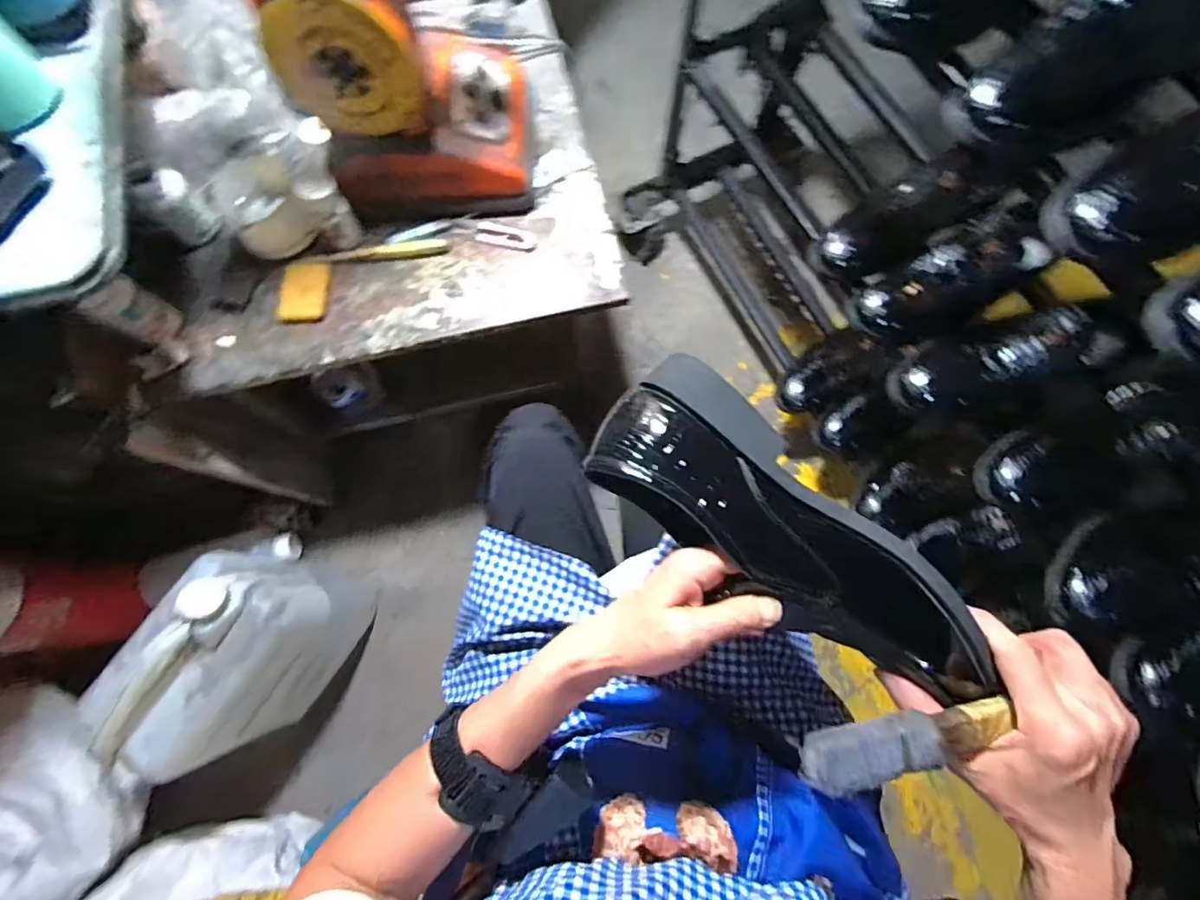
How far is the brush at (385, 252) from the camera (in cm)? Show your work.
Edge pixels: (301, 261), (450, 246)
Actual size across the view ~ 17.6 cm
Apparent size = sqrt((450 - 301)**2 + (261 - 246)**2) = 150 px
Focal length ~ 510 px
Depth = focal length * actual size / apparent size = 510 * 17.6 / 150 = 59.8 cm
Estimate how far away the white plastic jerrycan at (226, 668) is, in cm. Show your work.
Edge pixels: (307, 562), (125, 782)
Actual size across the view ~ 39.2 cm
Apparent size = sqrt((307 - 125)**2 + (782 - 562)**2) = 286 px
Depth = focal length * actual size / apparent size = 510 * 39.2 / 286 = 69.9 cm
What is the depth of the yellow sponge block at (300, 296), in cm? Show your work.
Edge pixels: (303, 262), (303, 323)
Actual size across the view ~ 7.0 cm
Apparent size = 323 - 262 = 61 px
Depth = focal length * actual size / apparent size = 510 * 7.0 / 61 = 58.5 cm
